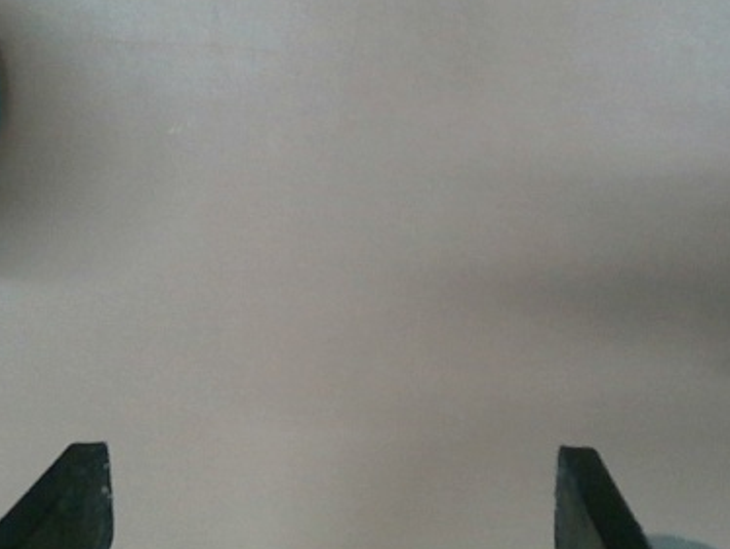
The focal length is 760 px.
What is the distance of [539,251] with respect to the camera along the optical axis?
622 millimetres

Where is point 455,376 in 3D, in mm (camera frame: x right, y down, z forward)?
(77, 85, 648)

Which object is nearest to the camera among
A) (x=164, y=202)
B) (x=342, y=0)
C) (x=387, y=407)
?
(x=342, y=0)

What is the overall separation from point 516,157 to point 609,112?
0.272ft

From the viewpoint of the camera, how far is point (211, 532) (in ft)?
2.252

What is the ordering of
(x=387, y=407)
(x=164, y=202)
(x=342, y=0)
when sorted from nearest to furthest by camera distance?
(x=342, y=0) → (x=164, y=202) → (x=387, y=407)

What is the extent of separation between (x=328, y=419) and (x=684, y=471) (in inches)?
12.32

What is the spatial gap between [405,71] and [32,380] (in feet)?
1.332

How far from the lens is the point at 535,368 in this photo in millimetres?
646

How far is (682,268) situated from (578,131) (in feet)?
0.477

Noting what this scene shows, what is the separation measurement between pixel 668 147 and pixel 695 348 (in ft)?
0.569

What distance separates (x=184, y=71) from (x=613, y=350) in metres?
0.422

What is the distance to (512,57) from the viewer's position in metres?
0.584

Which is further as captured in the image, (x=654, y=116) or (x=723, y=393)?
(x=723, y=393)

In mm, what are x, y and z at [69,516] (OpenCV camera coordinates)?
(-53, 43, 141)

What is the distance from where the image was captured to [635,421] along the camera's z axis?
0.656m

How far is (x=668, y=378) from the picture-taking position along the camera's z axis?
64.7 centimetres

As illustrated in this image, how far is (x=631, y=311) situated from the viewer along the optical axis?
63.3cm

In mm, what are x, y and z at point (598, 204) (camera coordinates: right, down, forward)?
(191, -58, 612)

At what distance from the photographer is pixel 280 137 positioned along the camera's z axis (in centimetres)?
60.2

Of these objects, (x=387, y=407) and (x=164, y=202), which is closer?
(x=164, y=202)

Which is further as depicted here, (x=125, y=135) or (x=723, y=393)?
(x=723, y=393)

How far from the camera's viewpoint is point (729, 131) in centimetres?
59.6
